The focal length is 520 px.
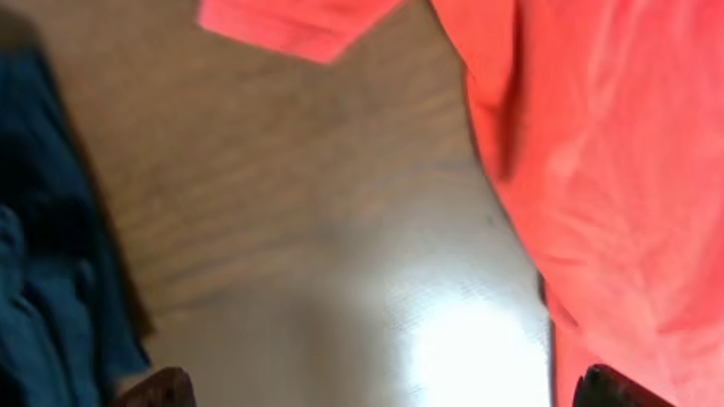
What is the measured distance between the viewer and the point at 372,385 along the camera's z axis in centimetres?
32.9

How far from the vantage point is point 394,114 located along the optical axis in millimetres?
298

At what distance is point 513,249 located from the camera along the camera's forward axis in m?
0.315

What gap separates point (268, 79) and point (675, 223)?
262 millimetres

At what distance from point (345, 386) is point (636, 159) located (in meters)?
0.228

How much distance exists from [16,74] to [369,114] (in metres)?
0.178

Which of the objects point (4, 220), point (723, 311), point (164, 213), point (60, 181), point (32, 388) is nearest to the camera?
point (4, 220)

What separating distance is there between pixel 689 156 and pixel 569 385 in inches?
6.46

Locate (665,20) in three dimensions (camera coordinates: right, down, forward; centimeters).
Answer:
(17.7, -10.7, 29.3)

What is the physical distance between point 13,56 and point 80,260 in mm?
105

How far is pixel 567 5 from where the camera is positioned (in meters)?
0.290

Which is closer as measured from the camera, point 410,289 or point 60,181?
point 60,181

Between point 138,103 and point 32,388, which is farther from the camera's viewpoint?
point 138,103

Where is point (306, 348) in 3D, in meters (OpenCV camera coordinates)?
(-0.034, 0.090, 0.322)

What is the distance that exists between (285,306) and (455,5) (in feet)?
0.657

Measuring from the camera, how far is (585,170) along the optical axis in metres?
0.308

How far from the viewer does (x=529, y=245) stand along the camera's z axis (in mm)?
314

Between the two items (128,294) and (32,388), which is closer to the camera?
(32,388)

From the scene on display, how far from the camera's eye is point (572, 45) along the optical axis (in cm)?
29.4

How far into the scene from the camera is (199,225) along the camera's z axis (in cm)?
30.6

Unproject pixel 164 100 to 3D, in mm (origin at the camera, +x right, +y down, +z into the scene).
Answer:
(-109, -57, 293)

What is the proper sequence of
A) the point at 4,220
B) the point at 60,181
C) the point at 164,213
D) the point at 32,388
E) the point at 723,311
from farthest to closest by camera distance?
the point at 723,311
the point at 164,213
the point at 60,181
the point at 32,388
the point at 4,220

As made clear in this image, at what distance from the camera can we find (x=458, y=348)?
326mm
